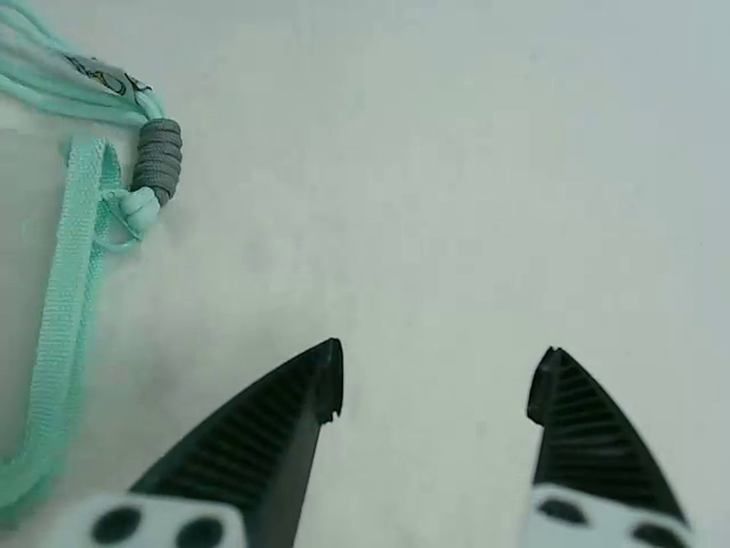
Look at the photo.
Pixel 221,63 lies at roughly 250 millimeters from the camera.
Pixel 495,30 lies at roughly 307 millimeters from the camera.
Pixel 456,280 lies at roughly 232 millimeters from the camera.
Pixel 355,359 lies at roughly 206 millimeters from the camera.
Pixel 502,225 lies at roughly 250 millimeters from the camera.
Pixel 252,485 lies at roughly 84 millimeters from the camera.
